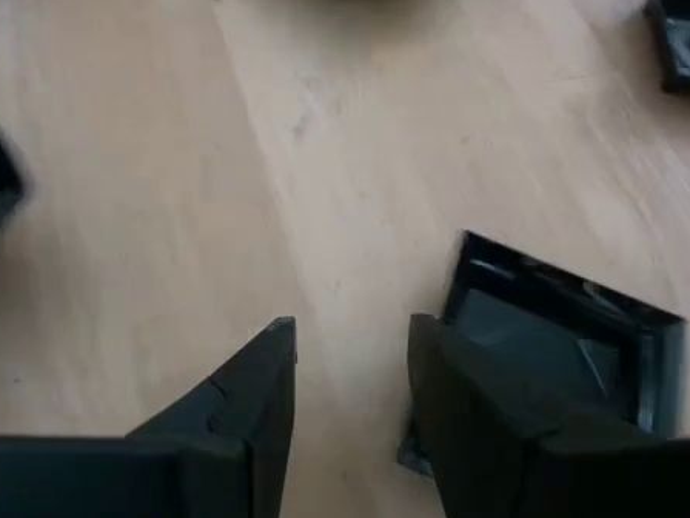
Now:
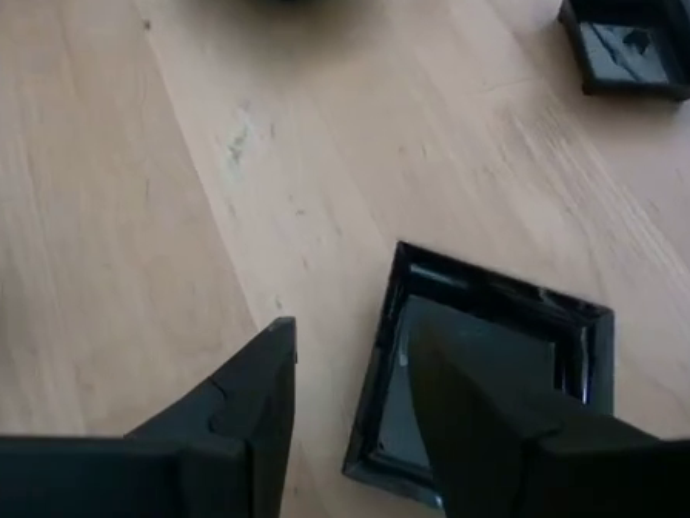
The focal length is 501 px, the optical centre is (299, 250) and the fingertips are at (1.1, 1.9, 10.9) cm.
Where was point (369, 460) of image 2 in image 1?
[419, 449]
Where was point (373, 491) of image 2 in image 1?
[424, 479]
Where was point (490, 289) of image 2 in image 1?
[553, 287]
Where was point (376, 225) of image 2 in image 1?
[437, 214]
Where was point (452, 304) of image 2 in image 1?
[513, 301]
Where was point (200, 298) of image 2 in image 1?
[258, 274]
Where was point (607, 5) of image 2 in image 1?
out of view
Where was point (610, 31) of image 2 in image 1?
out of view
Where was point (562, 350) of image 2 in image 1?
[624, 358]
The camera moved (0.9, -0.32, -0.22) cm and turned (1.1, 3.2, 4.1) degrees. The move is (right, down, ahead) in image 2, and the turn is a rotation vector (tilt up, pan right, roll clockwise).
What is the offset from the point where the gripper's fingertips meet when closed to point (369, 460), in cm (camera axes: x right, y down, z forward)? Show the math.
Same point in image 1: (419, 449)
Lens distortion: small
Without the rotation = (419, 449) rotated by (-1.1, -3.2, -4.1) degrees = (405, 450)
Shift in x = 405 - 369 = 36 px
Pixels from centre = 405 - 299 = 106 px
Depth = (focal length * move right - pixels from centre * move ahead) / shift = (501 * 0.9 - 106 * (-0.22)) / 36 = (450.9 - (-23.32)) / 36 = 474.22 / 36 = 13.2 cm
Right of the camera = (x - centre x) * depth / focal length = (369 - 299) * 13.2 / 501 = 1.8 cm
Down from the camera = (y - centre y) * depth / focal length = (460 - 250) * 13.2 / 501 = 5.5 cm
From the fingertips = (right, down, depth) - fingertips = (1.8, 5.5, 13.2) - (1.1, 1.9, 10.9) = (0.7, 3.6, 2.3) cm
Is that point where the fingertips would close? no
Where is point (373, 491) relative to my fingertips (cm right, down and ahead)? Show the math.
Same point in image 1: (424, 479)
Lens distortion: small
Without the rotation = (424, 479) rotated by (-1.1, -3.2, -4.1) degrees = (412, 479)
Shift in x = 412 - 373 = 39 px
Pixels from centre = 412 - 299 = 113 px
Depth = (focal length * move right - pixels from centre * move ahead) / shift = (501 * 0.9 - 113 * (-0.22)) / 39 = (450.9 - (-24.86)) / 39 = 475.76 / 39 = 12.2 cm
Right of the camera = (x - centre x) * depth / focal length = (373 - 299) * 12.2 / 501 = 1.8 cm
Down from the camera = (y - centre y) * depth / focal length = (491 - 250) * 12.2 / 501 = 5.9 cm
From the fingertips = (right, down, depth) - fingertips = (1.8, 5.9, 12.2) - (1.1, 1.9, 10.9) = (0.7, 4.0, 1.3) cm
Is that point where the fingertips would close? no
